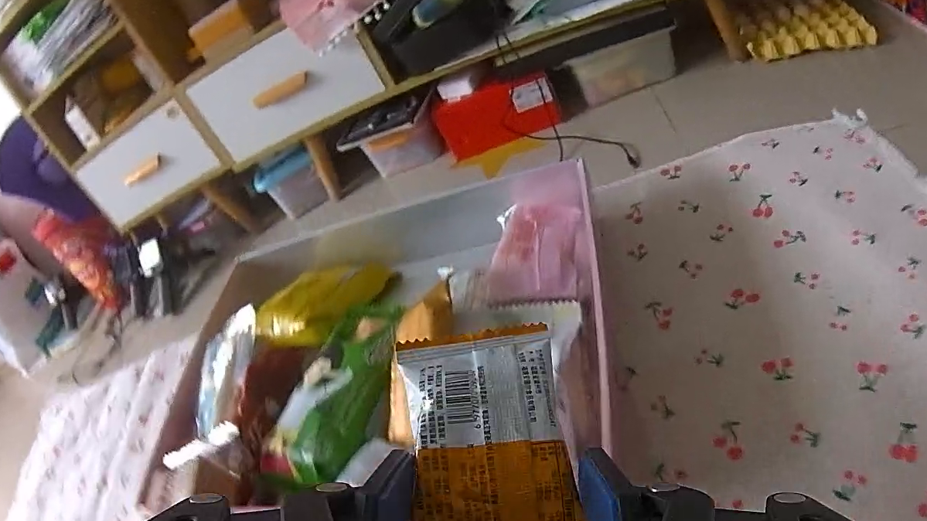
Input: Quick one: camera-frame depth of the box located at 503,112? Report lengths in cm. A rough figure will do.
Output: around 101 cm
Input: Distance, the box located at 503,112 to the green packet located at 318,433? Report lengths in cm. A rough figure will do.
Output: around 89 cm
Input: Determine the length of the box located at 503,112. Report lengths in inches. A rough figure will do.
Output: around 9 in
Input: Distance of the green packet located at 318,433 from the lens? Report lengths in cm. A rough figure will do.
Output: around 24 cm
